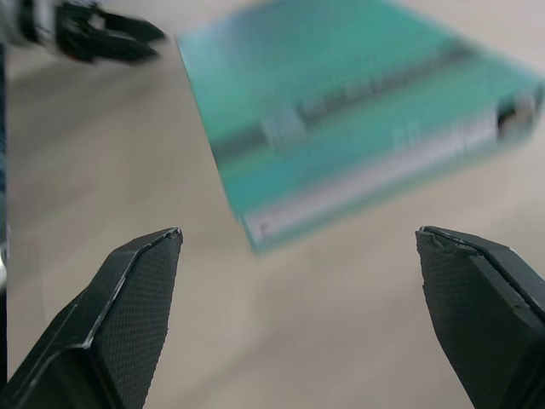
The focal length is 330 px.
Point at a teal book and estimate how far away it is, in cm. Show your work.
Position in the image: (337, 102)
Opposite edges: (210, 147), (470, 43)
Apparent span = √((470 − 210)² + (147 − 43)²) = 280 px
Real span ≈ 15.9 cm
Distance = focal length × real span / apparent span = 330 × 15.9 / 280 = 18.7 cm
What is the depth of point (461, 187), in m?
0.16
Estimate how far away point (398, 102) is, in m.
0.17
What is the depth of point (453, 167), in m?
0.17
